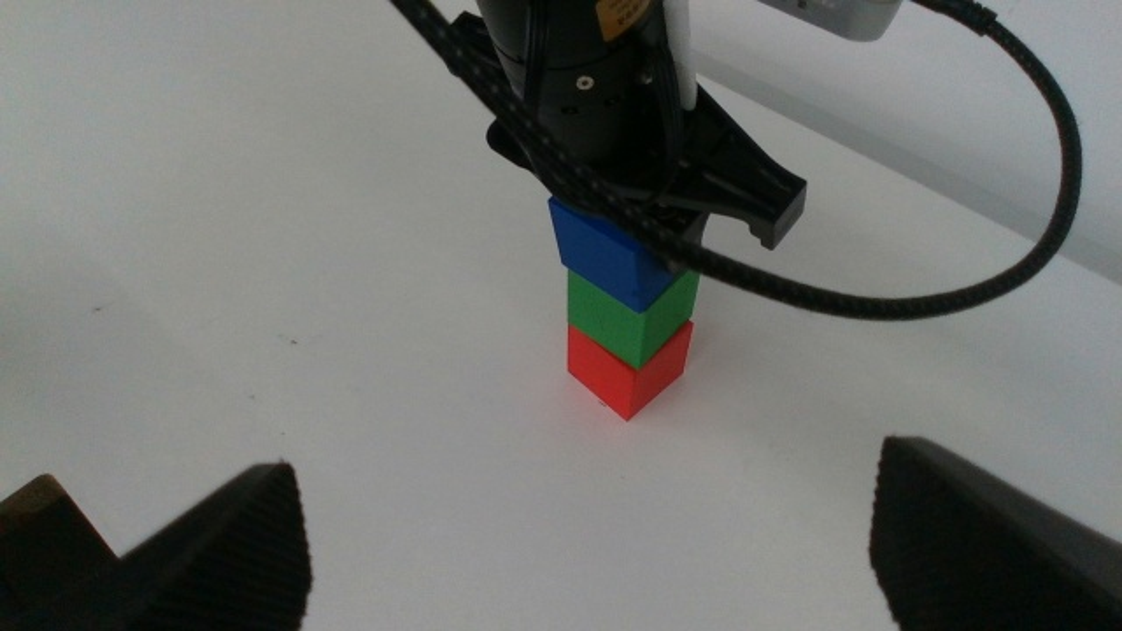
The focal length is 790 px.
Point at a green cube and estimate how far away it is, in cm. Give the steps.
Pixel: (633, 333)
Opposite edges: (568, 318), (685, 320)
Size in pixels = sqrt((685 - 568)**2 + (320 - 318)**2) = 117 px
Actual size ~ 6.2 cm
Distance from the camera = focal length * actual size / size in pixels = 790 * 6.2 / 117 = 41.9 cm
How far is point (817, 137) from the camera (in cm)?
60.5
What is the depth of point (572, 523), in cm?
40.9
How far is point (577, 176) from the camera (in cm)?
26.6
